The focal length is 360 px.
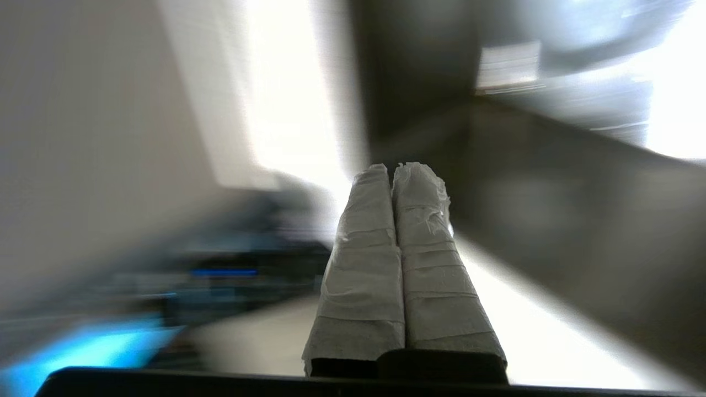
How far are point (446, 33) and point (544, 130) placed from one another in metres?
0.137

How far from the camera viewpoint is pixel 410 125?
381mm

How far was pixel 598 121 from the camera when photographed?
0.326 metres

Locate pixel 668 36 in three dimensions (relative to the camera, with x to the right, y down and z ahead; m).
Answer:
(0.244, -0.128, 0.274)

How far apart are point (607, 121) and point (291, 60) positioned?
287mm

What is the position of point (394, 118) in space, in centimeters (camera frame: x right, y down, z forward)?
(4.0, -8.4, 36.5)

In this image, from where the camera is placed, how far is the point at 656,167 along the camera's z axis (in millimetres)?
293

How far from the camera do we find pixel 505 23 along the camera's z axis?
1.159 ft

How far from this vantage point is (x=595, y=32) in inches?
12.04

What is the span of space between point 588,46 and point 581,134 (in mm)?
79

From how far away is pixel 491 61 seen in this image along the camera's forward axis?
376mm

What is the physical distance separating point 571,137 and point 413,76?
16.1 cm

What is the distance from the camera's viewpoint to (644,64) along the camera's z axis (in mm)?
290

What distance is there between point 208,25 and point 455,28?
0.808 ft

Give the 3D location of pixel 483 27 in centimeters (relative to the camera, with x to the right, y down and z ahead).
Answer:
(13.1, -17.6, 35.8)

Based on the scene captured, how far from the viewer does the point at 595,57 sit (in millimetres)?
312

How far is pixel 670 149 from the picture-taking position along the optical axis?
29.5 cm
